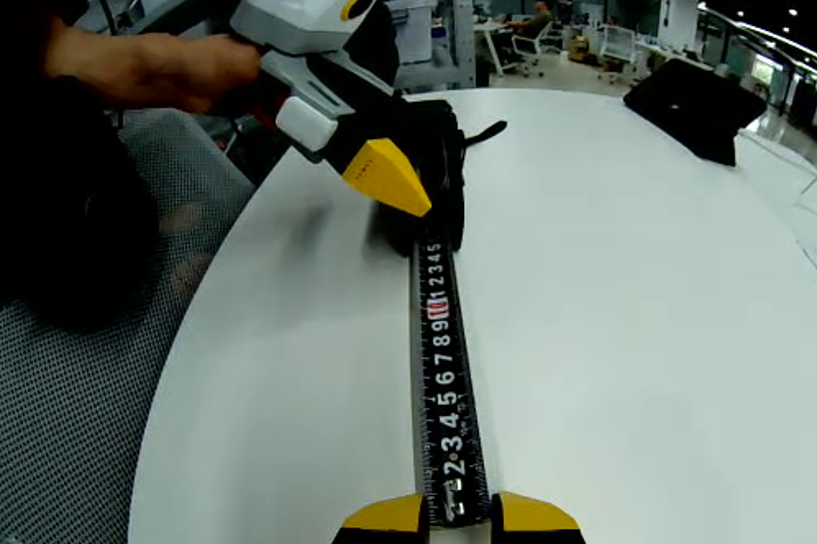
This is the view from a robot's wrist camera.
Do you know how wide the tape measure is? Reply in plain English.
Somewhere near 2.3 centimeters.

